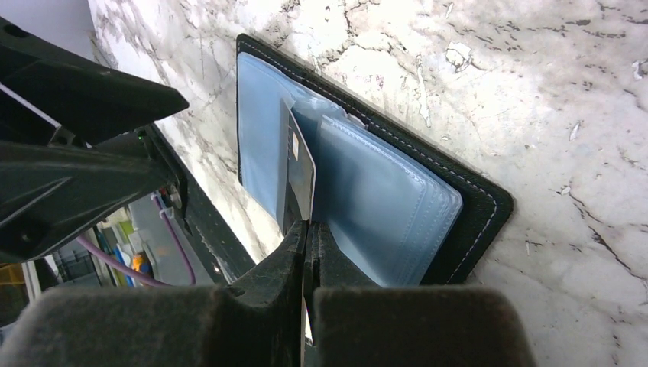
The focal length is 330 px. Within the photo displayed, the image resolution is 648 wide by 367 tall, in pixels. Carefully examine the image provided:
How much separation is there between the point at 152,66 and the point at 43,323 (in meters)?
0.368

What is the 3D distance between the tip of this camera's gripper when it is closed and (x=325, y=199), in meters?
0.014

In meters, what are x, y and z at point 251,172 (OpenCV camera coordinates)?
(-0.047, -0.008, 0.210)

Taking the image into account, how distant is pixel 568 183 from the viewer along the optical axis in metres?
0.087

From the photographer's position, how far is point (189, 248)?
1.470 feet

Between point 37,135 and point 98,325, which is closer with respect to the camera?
point 98,325

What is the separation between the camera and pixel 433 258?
118 millimetres

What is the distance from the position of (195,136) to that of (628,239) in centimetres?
29.9

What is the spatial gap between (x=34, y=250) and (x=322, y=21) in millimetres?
170

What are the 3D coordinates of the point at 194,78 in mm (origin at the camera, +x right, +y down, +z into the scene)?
(-105, -85, 261)

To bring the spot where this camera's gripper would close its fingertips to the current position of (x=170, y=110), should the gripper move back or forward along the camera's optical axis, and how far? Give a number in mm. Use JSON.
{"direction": "forward", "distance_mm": 32}

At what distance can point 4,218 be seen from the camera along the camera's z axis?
14.0cm

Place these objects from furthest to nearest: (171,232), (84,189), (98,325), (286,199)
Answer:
1. (171,232)
2. (286,199)
3. (84,189)
4. (98,325)

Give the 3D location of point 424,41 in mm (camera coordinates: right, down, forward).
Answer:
(32, -46, 106)

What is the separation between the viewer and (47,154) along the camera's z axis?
0.131 metres

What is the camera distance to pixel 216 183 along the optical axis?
295mm

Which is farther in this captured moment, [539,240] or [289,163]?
[289,163]

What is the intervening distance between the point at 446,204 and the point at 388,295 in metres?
0.080

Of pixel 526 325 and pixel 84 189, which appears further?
pixel 84 189

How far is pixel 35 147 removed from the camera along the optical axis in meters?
0.131

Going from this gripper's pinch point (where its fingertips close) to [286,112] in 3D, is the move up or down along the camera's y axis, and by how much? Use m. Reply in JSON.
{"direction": "up", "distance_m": 0.053}

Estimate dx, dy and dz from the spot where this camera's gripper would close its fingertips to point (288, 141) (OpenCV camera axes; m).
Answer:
(-0.012, -0.040, 0.014)

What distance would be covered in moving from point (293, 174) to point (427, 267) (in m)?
0.079

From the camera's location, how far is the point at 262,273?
8.5 centimetres

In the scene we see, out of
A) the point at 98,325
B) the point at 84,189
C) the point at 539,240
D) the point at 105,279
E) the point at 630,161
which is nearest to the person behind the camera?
the point at 98,325

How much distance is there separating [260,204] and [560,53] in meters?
0.177

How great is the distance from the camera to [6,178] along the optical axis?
0.131m
